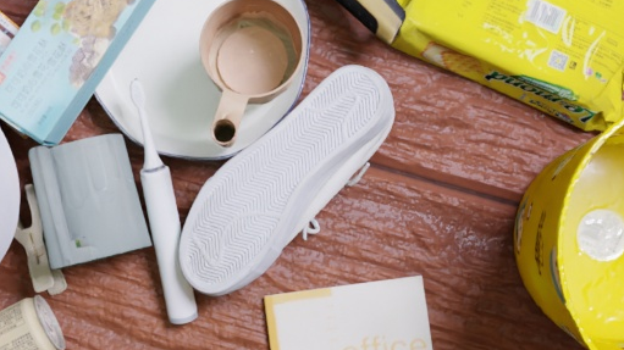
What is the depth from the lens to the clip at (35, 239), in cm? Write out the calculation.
Edges: (24, 187), (60, 293)
True size across the view ≈ 9.9 cm
Size in pixels = √((60 − 24)² + (293 − 187)²) = 112 px
Focal length ≈ 1120 px
Distance from the camera = focal length × true size ÷ size in pixels = 1120 × 9.9 ÷ 112 = 99.0 cm
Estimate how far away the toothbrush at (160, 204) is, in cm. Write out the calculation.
Edges: (135, 80), (185, 324)
True size across the view ≈ 21.7 cm
Size in pixels = √((185 − 135)² + (324 − 80)²) = 249 px
Distance from the camera = focal length × true size ÷ size in pixels = 1120 × 21.7 ÷ 249 = 97.6 cm
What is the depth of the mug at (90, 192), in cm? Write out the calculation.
Edges: (72, 141), (101, 259)
True size across the view ≈ 10.4 cm
Size in pixels = √((101 − 72)² + (259 − 141)²) = 122 px
Distance from the camera = focal length × true size ÷ size in pixels = 1120 × 10.4 ÷ 122 = 95.5 cm
